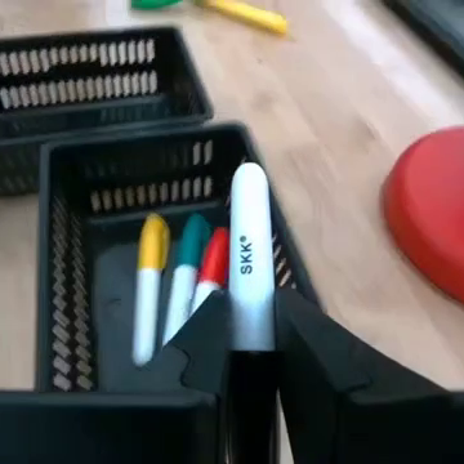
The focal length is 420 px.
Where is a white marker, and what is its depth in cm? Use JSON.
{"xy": [250, 245], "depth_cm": 10.2}
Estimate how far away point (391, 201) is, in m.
0.261
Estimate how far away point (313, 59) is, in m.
0.378
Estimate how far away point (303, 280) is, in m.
0.174
